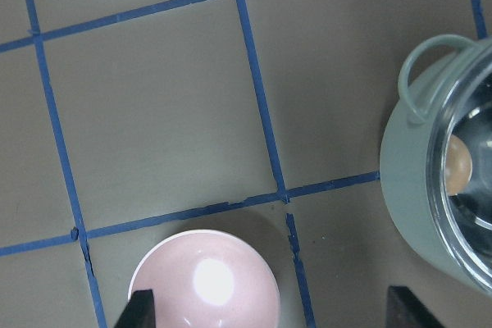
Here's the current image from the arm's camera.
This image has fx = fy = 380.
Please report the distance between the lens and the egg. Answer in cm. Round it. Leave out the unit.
38
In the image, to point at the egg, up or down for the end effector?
up
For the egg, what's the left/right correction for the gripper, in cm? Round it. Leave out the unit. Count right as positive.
21
